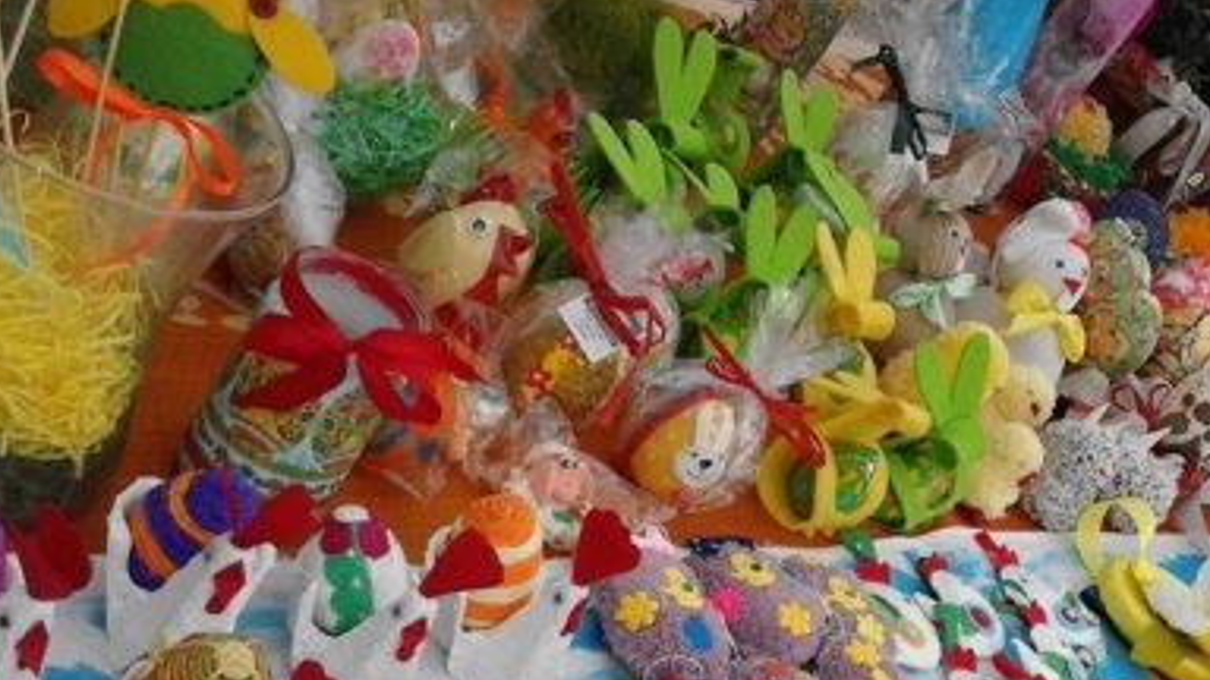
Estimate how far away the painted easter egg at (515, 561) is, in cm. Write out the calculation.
Edges: (494, 493), (502, 623)
Real span ~ 5.4 cm
Span in the image = sqrt((502 - 494)**2 + (623 - 493)**2) = 130 px
Focal length ~ 1740 px
Distance from the camera = focal length * real span / span in the image = 1740 * 5.4 / 130 = 72.3 cm
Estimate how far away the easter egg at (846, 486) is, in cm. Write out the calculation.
Edges: (786, 487), (885, 487)
Real span ~ 6.1 cm
Span in the image = 885 - 786 = 99 px
Distance from the camera = focal length * real span / span in the image = 1740 * 6.1 / 99 = 107.2 cm
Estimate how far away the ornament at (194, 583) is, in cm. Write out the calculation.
Edges: (106, 524), (313, 524)
Real span ~ 8.3 cm
Span in the image = 313 - 106 = 207 px
Distance from the camera = focal length * real span / span in the image = 1740 * 8.3 / 207 = 69.8 cm
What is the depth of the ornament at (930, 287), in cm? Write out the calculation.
Edges: (923, 196), (914, 346)
Real span ~ 11.1 cm
Span in the image = sqrt((923 - 914)**2 + (346 - 196)**2) = 150 px
Distance from the camera = focal length * real span / span in the image = 1740 * 11.1 / 150 = 128.8 cm
